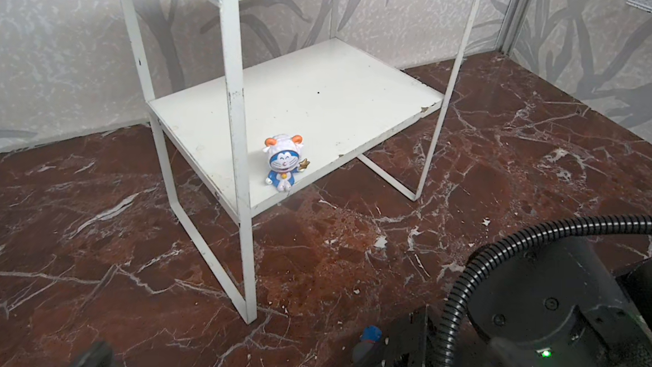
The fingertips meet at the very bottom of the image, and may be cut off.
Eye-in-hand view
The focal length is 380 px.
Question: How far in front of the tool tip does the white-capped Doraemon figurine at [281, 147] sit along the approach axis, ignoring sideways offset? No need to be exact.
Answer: Approx. 22 cm.

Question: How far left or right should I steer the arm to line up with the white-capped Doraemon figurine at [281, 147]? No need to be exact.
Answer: Left by 1 cm.

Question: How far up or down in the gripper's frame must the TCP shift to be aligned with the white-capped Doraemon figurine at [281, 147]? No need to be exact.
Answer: Down by 5 cm.

